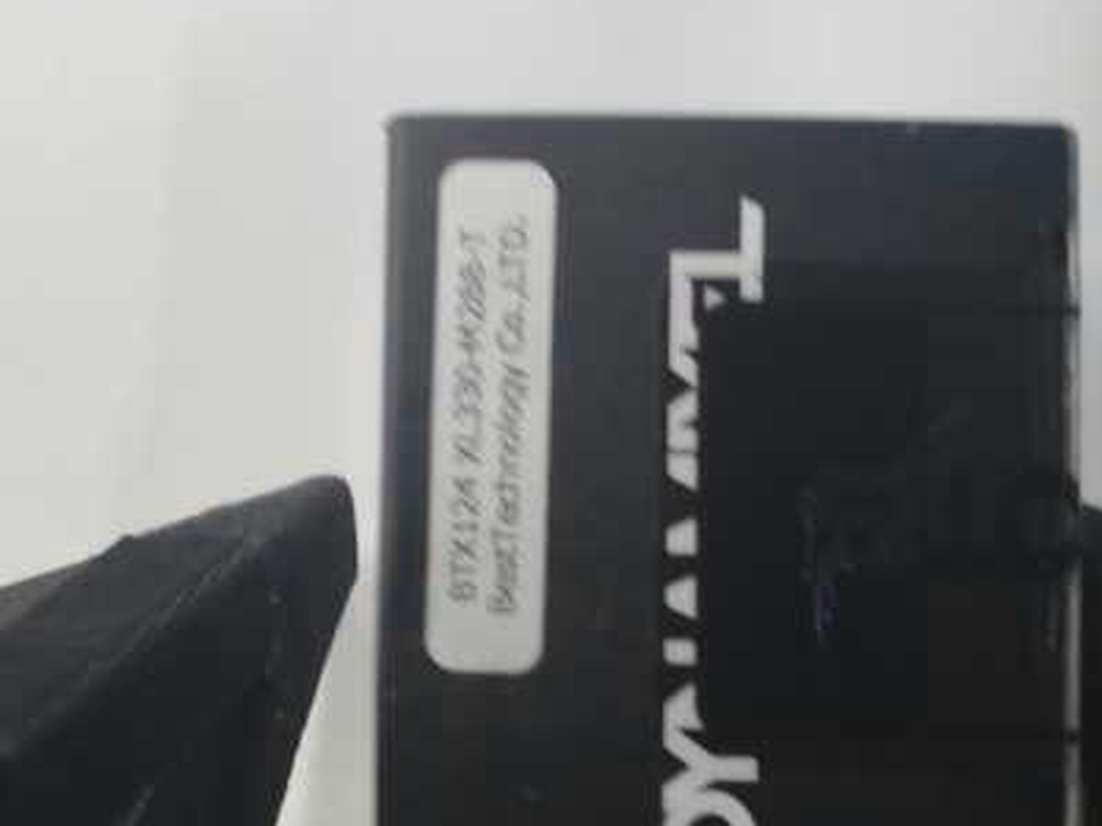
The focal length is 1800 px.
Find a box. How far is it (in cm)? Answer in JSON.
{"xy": [733, 501], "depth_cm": 12.2}
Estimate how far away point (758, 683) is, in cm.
12.1
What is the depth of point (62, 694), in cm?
9.7
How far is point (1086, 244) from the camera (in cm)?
18.1
